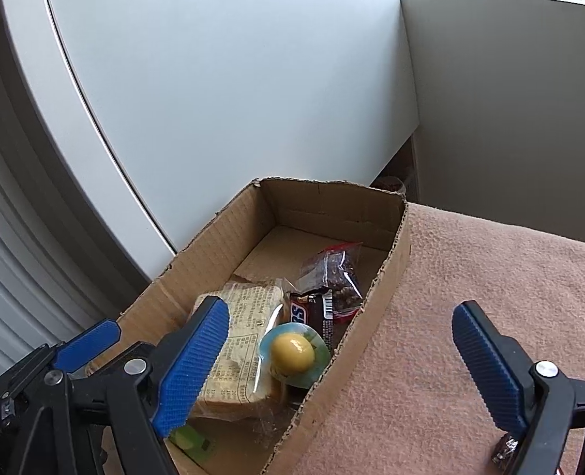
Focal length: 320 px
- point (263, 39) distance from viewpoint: 32.2cm.
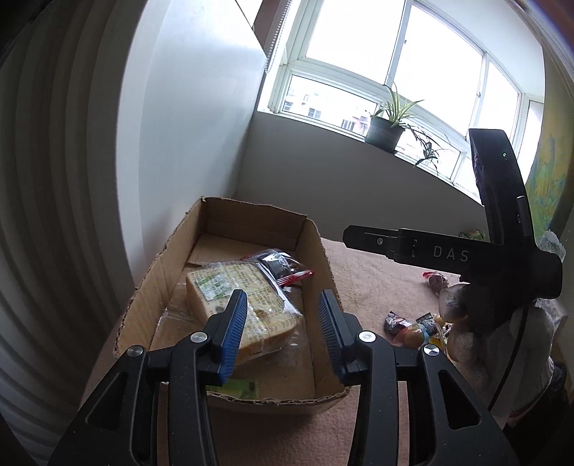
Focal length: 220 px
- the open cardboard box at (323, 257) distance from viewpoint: 25.4cm.
